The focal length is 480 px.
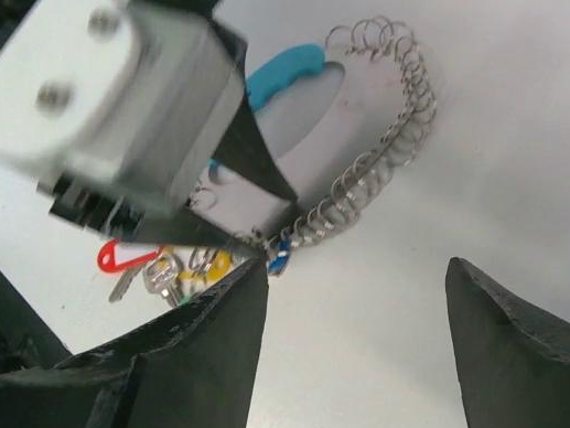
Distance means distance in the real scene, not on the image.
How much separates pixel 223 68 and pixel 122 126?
2.9 cm

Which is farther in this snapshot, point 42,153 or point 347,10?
point 347,10

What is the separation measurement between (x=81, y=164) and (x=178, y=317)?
0.037 meters

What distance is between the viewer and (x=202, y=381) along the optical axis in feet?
0.293

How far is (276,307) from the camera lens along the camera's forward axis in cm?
26.6

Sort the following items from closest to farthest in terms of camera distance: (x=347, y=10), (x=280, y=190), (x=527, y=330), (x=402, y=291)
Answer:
(x=527, y=330)
(x=402, y=291)
(x=280, y=190)
(x=347, y=10)

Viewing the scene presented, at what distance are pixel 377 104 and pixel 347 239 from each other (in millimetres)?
91

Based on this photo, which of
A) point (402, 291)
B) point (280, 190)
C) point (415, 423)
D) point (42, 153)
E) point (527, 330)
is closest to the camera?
point (527, 330)

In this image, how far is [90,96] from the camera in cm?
10.2

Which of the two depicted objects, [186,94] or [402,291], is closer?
[186,94]

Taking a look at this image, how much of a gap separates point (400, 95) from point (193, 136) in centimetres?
20.1

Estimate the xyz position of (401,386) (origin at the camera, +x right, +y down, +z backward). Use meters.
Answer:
(0.056, 0.083, -0.222)

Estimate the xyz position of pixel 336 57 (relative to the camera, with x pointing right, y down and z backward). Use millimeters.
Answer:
(36, -106, -321)

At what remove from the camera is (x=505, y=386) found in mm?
85

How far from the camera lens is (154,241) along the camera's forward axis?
19.0 cm

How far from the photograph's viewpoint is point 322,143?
0.975ft

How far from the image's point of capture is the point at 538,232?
0.222 metres

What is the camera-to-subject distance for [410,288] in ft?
0.782

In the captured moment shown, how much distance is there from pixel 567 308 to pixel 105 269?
0.275m

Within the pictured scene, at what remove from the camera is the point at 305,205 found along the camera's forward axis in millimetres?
283

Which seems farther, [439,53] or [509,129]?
[439,53]

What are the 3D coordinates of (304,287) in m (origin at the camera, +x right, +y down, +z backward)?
(0.012, 0.040, -0.263)

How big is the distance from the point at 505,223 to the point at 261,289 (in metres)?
0.151
